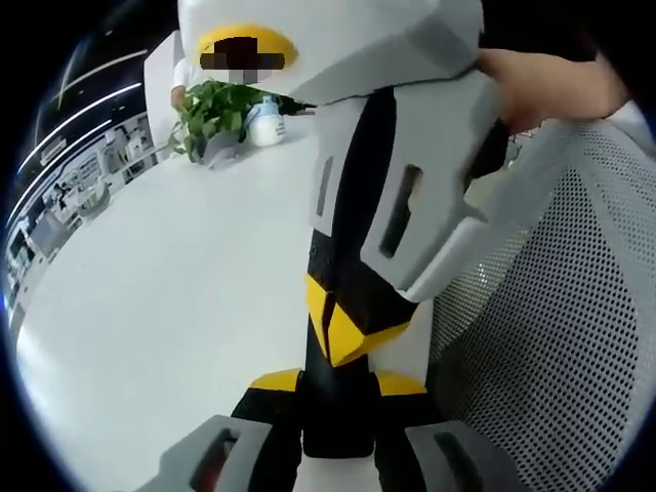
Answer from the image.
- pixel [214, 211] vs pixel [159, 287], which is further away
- pixel [214, 211]
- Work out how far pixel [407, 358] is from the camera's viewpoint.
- roughly 12.6 cm
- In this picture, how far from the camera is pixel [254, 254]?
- roughly 19.0 cm
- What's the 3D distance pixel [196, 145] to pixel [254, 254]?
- roughly 46.4 cm
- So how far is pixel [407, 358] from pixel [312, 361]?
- roughly 6.4 cm
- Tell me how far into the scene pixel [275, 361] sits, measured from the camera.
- roughly 12.5 cm
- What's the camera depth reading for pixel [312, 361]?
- roughly 10.3 cm
